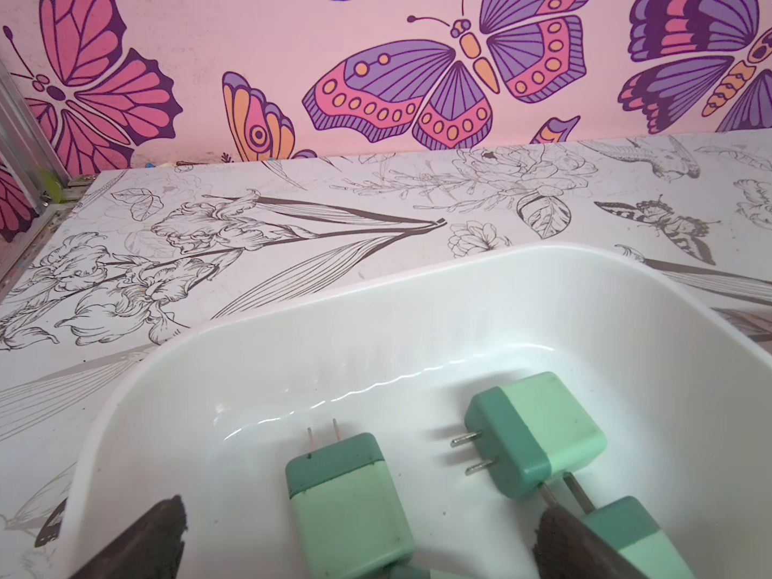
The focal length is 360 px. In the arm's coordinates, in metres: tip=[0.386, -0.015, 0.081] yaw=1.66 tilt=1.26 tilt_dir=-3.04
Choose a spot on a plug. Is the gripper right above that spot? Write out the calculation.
Plug: pixel (534, 435)
Where the gripper would land: (364, 572)
Offset right in the picture ≈ 0.074 m
Offset up in the picture ≈ 0.047 m
Picture right, in the arm's axes = (cos(yaw), sin(yaw)) = (cos(1.66), sin(1.66)) = (-0.089, 0.996)
Picture up, in the arm's axes = (-sin(yaw), cos(yaw)) = (-0.996, -0.089)
Move = offset right · picture right + offset up · picture up = 0.074 · (-0.089, 0.996) + 0.047 · (-0.996, -0.089) = (-0.053, 0.070) m
New position = tip + move = (0.386, -0.015) + (-0.053, 0.070) = (0.333, 0.055) m
Distance to move = √((-0.053)² + 0.070²) = 0.088 m
Lined up (within 0.02 m)? 0.088 ≥ 0.02, so no
